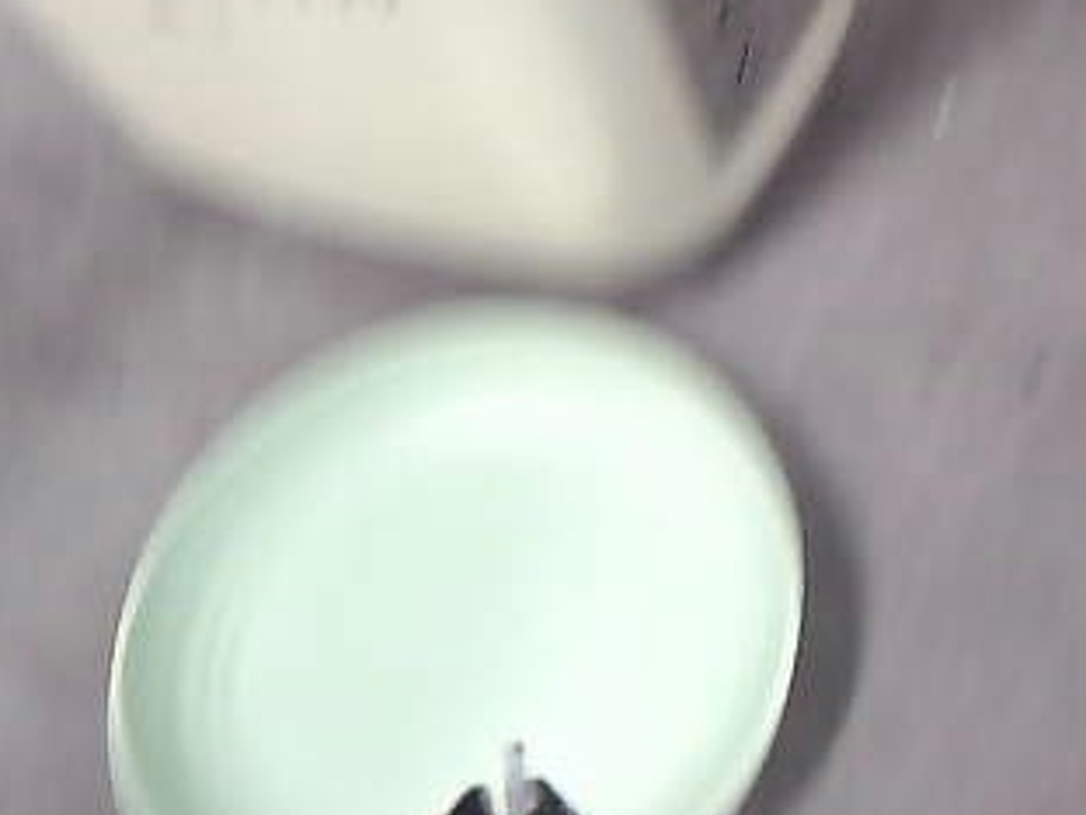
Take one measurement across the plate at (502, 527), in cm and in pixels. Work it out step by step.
True size ≈ 20.0 cm
Edge pixels: (110, 703), (797, 541)
Size in pixels = √((797 - 110)² + (703 - 541)²) = 706 px
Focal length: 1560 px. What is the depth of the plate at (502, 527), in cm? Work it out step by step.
Depth = focal length · true size / size in pixels = 1560 · 20.0 / 706 = 44.2 cm
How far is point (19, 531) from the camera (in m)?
0.522
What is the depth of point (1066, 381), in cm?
41.4
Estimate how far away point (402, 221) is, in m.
0.494
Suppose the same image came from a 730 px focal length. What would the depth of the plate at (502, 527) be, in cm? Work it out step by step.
Depth = focal length · true size / size in pixels = 730 · 20.0 / 706 = 20.7 cm
